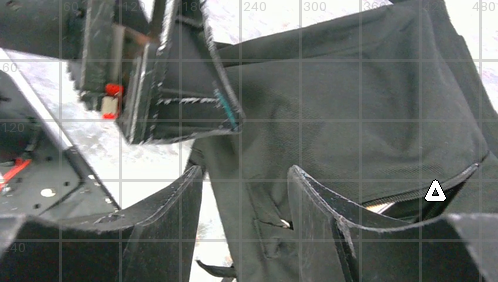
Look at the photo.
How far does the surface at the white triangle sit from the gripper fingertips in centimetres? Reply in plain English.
Around 14 centimetres, I'd say.

